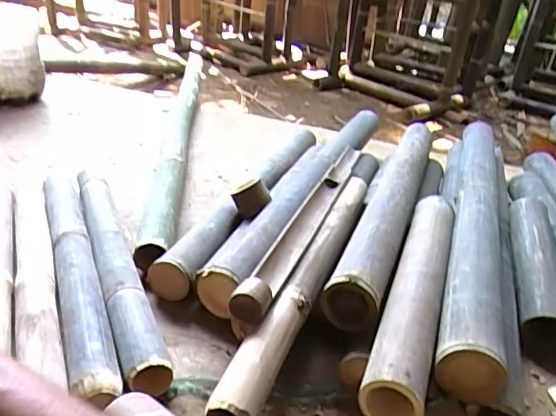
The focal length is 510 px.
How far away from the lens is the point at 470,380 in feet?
2.03

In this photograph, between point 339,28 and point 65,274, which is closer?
point 65,274

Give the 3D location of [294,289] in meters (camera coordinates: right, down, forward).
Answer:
(0.022, 0.113, 0.708)

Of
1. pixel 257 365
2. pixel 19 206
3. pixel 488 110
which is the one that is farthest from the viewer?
pixel 488 110

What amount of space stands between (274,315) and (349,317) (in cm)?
13.1

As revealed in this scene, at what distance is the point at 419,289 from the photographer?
0.71 metres

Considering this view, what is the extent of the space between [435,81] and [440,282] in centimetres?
204.1

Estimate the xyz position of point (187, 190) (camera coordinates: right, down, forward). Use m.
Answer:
(-0.217, -0.041, 1.231)

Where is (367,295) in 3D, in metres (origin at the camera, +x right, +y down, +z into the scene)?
(0.122, 0.119, 0.704)

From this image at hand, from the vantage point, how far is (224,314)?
0.72 meters

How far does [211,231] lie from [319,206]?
0.20 metres

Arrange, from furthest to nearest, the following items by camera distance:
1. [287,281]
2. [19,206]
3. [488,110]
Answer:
[488,110]
[19,206]
[287,281]

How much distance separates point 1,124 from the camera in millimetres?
1392

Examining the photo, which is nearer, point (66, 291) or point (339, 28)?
point (66, 291)

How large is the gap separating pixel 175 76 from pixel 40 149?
1.51m

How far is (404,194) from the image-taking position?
968 millimetres

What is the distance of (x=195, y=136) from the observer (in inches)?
58.12

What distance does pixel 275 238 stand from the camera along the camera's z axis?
2.646ft

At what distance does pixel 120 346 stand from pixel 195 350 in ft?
0.39

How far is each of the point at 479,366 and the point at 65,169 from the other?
994mm

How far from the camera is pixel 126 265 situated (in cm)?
83.2

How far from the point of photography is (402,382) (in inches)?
21.93

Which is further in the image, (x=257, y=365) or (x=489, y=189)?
(x=489, y=189)
